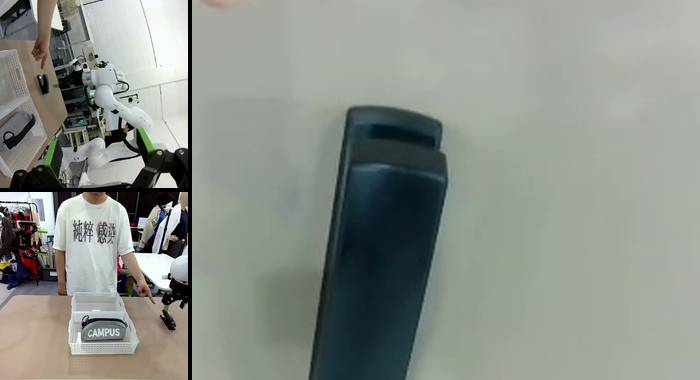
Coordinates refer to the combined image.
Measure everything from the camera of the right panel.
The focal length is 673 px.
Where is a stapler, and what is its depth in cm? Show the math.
Location: (376, 290)
Endpoints: (322, 279), (424, 294)
Apparent span = sqrt((424 - 322)^2 + (294 - 279)^2) = 103 px
Actual span: about 2.9 cm
Distance = focal length * actual span / apparent span = 673 * 2.9 / 103 = 18.9 cm
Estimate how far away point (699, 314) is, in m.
0.248
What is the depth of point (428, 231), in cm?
18.1
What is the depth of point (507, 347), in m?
0.250
